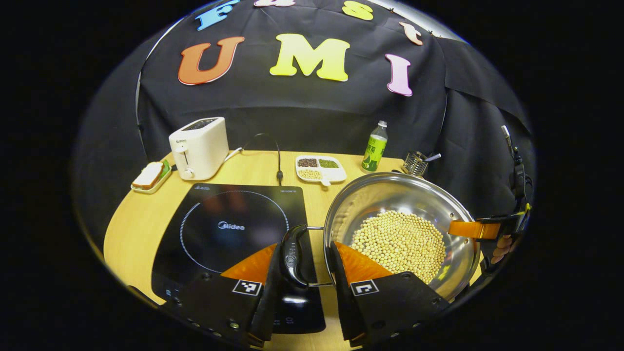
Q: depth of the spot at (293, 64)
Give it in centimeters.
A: 46.3 cm
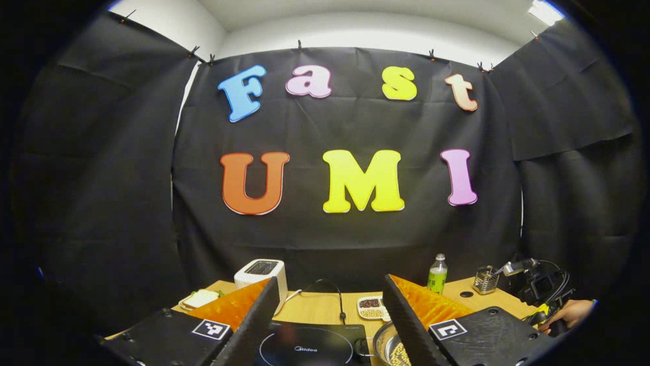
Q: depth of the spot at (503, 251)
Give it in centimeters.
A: 66.8 cm
